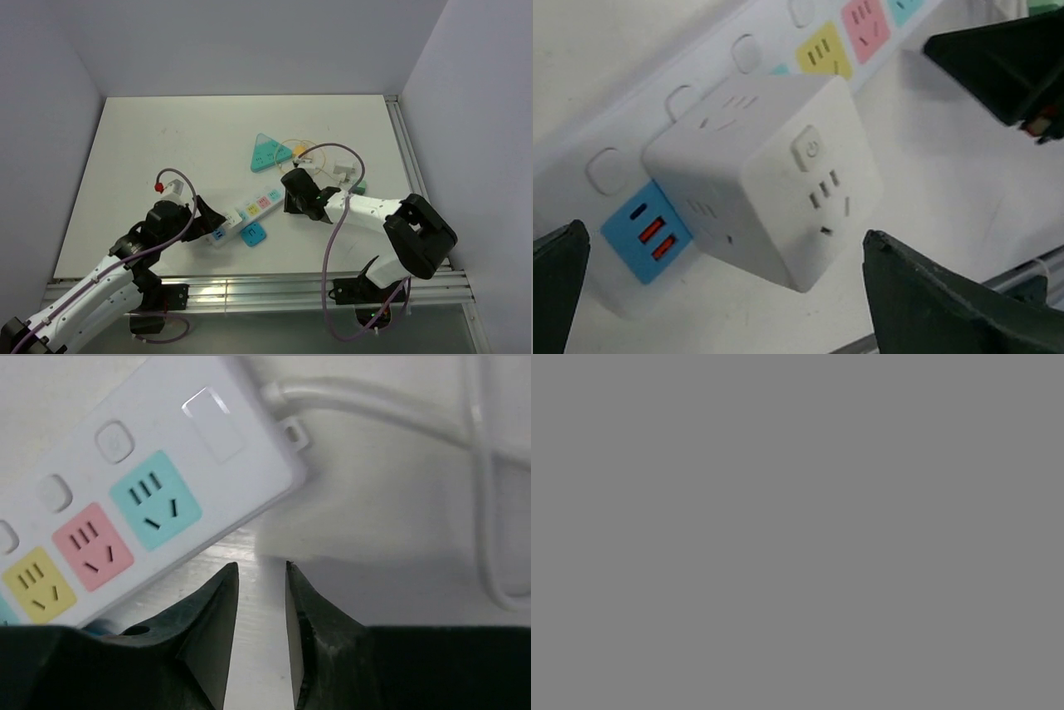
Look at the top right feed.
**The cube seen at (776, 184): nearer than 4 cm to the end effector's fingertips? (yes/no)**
yes

